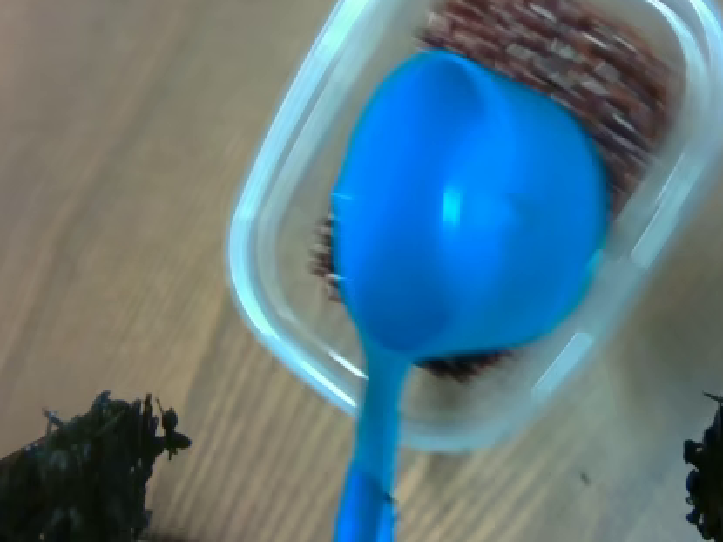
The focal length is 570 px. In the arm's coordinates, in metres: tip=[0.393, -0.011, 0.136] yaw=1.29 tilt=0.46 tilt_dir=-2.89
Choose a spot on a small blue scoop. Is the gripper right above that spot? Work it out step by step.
Small blue scoop: at (417, 204)
Spot straight below the gripper: (487, 351)
Error right in the picture ≈ -0.029 m
Error up in the picture ≈ 0.039 m
Picture right, in the arm's axes = (cos(yaw), sin(yaw)) = (cos(1.29), sin(1.29)) = (0.277, 0.961)
Picture up, in the arm's axes = (-sin(yaw), cos(yaw)) = (-0.961, 0.277)
Move = error right · picture right + error up · picture up = -0.029 · (0.277, 0.961) + 0.039 · (-0.961, 0.277) = (-0.046, -0.017) m
Goal = tip + move = (0.393, -0.011) + (-0.046, -0.017) = (0.347, -0.028) m
Length of the move = √((-0.046)² + (-0.017)²) = 0.049 m
Lined up (within 0.02 m)? 0.049 ≥ 0.02, so no
